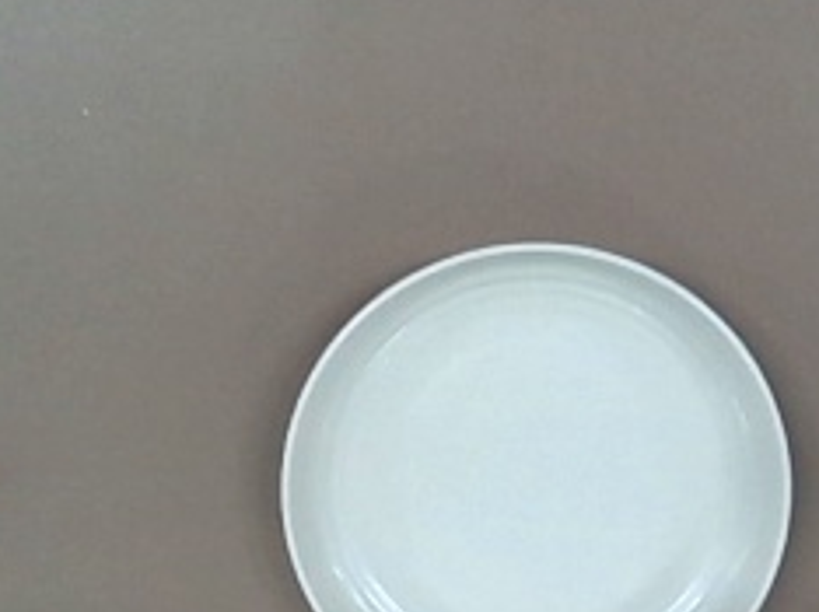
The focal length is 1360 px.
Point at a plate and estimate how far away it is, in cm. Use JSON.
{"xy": [533, 470], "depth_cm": 54.7}
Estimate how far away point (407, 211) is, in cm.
53.2
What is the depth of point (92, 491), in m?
0.554
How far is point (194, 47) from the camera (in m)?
0.521
